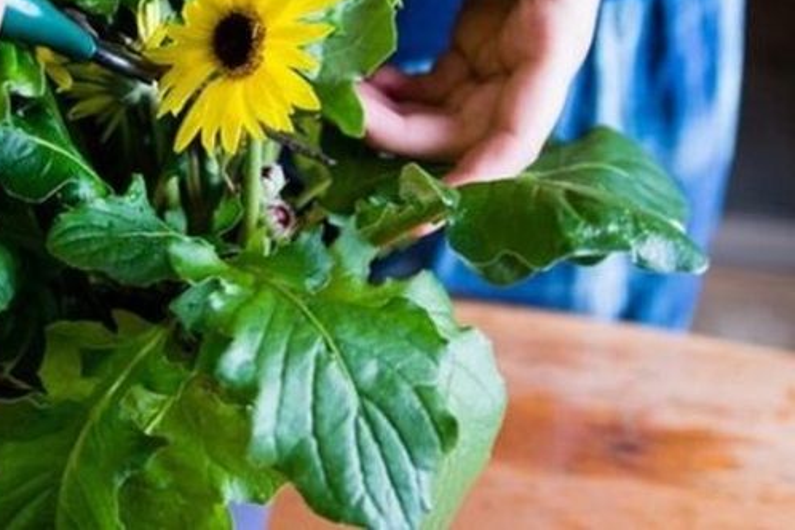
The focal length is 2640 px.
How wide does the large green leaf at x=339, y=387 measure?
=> About 8.5cm.
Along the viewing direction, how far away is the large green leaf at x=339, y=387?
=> About 103.3cm.
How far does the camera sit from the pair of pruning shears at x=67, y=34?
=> About 108.1cm.
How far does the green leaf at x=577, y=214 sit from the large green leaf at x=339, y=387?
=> About 16.0cm.
